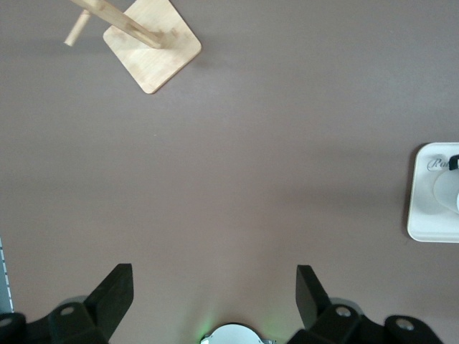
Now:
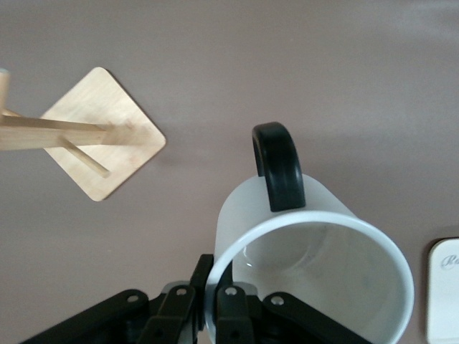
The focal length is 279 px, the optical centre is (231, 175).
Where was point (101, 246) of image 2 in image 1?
[149, 130]
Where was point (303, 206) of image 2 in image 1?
moved
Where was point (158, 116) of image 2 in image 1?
[196, 27]
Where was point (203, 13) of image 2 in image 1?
out of view
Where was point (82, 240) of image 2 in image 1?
[135, 125]
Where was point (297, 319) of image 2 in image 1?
on the gripper
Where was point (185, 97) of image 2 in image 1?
[218, 11]
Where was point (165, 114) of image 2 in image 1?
[202, 25]
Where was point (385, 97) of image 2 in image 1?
[388, 12]
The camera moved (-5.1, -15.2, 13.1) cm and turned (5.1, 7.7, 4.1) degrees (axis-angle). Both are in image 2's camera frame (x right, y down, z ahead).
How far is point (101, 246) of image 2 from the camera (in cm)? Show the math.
Match in image 1: (149, 130)
Lens distortion: small
With the camera's turn undone = (149, 130) rotated by (-5.1, -7.7, -4.1) degrees = (105, 161)
Shift in y = 161 - 246 = -85 px
Pixels from centre = 161 - 175 = -14 px
Depth = (focal length * move down - pixels from centre * move ahead) / shift = (279 * (-15.2) - (-14) * 13.1) / (-85) = (-4240.8 - (-183.4)) / (-85) = -4057.4 / (-85) = 47.7 cm
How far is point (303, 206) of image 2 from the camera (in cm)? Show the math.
Match in image 1: it moved, so can't triangulate
Depth ≈ 12.2 cm
